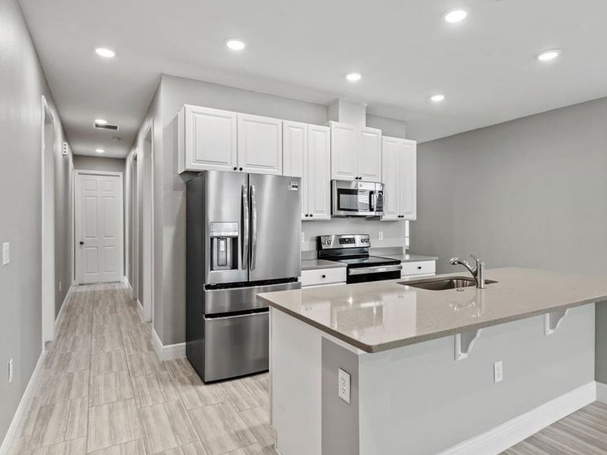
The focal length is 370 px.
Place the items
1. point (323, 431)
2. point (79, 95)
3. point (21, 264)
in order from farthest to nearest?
point (79, 95), point (21, 264), point (323, 431)

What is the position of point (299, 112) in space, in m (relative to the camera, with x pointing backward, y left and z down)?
(-4.24, 0.05, -1.33)

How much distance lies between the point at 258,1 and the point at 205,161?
1.43 meters

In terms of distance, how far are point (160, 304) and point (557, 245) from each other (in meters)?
4.69

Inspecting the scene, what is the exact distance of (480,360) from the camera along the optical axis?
203 cm

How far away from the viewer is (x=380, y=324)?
152 cm

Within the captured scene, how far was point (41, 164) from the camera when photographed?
3.21 m

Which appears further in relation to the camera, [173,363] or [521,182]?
[521,182]

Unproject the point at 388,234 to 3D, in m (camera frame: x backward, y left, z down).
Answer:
(-4.95, -1.16, 0.09)

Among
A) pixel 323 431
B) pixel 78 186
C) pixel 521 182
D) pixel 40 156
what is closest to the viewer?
pixel 323 431

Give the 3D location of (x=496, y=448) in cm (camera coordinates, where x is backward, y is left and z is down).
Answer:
(-205, -109, 124)

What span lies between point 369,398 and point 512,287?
4.68 feet

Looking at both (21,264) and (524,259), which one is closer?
(21,264)

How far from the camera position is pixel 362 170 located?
4322 mm

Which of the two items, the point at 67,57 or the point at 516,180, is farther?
the point at 516,180

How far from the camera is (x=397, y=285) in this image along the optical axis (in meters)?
2.43

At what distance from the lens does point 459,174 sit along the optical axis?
583 cm

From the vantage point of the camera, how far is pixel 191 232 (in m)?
3.38

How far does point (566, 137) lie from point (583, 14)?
2396mm

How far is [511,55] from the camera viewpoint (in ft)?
10.1

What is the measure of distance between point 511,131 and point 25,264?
5.65m

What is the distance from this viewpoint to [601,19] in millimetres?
2518

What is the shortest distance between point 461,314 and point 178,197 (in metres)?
2.83
